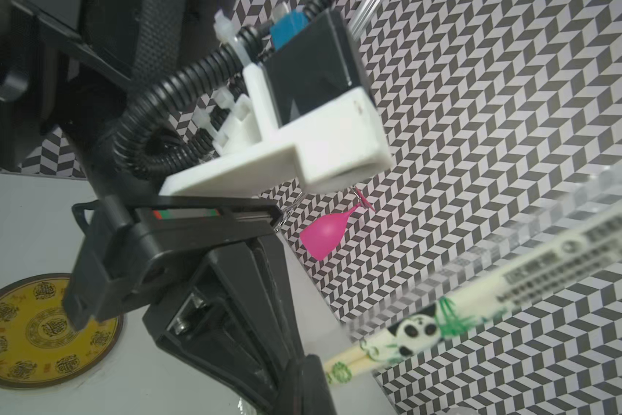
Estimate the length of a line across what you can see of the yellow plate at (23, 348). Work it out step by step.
Real size ≈ 15.5 cm
Edge pixels: (15, 282), (64, 381)
Size in the image = √((64 − 15)² + (381 − 282)²) = 110 px
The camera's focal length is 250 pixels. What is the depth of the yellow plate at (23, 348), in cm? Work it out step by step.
Depth = focal length × real size / size in the image = 250 × 15.5 / 110 = 35.2 cm
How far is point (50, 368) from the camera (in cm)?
32.5
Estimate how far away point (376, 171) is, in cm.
8.8
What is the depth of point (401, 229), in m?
0.610
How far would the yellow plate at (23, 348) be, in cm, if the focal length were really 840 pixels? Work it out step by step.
Depth = focal length × real size / size in the image = 840 × 15.5 / 110 = 118.4 cm
